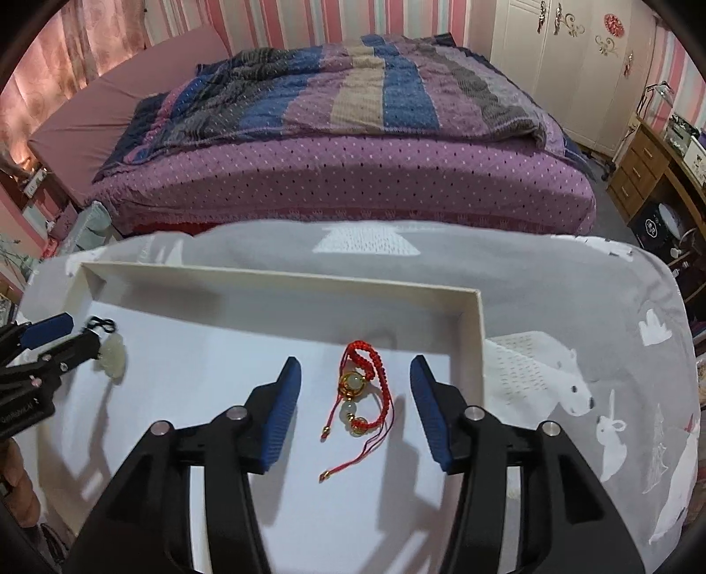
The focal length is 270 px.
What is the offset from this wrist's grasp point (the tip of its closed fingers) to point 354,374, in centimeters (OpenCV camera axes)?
(-0.1, 0.8, 1.1)

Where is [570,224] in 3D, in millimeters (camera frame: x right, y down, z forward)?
(767, -231, 718)

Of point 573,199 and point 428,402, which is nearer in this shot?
point 428,402

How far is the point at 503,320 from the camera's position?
153 millimetres

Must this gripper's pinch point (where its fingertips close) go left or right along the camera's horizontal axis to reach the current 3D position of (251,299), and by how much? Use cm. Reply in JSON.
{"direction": "left", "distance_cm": 6.0}

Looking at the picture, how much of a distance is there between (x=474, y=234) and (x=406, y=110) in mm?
714

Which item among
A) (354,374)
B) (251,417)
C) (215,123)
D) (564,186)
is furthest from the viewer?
(215,123)

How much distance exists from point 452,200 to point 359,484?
79.1 centimetres

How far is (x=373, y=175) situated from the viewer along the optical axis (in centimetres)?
71.9

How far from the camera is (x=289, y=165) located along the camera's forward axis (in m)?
0.717

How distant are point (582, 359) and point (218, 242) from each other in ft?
0.937

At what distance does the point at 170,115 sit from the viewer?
91.3cm

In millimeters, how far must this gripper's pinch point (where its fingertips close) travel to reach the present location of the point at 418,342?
42

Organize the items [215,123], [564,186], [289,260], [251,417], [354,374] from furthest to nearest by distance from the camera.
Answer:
[215,123], [564,186], [289,260], [354,374], [251,417]

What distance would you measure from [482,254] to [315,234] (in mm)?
121

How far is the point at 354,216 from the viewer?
0.847m

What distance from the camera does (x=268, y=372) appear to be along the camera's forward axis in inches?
5.79

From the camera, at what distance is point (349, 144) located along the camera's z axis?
0.701 metres

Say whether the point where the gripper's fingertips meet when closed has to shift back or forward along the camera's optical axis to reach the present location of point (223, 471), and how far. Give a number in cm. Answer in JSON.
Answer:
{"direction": "back", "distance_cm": 7.8}

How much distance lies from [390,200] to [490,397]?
0.731 metres

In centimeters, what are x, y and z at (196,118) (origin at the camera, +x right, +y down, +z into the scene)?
(-66.4, -72.4, 83.7)

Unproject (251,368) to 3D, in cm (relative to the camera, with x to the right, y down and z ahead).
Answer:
(-6.0, 4.6, 14.8)

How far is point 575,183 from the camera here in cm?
61.6

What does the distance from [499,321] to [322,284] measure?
0.111 m

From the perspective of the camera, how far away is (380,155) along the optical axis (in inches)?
27.06

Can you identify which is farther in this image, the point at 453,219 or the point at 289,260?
the point at 453,219

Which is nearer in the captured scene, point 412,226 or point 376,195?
point 412,226
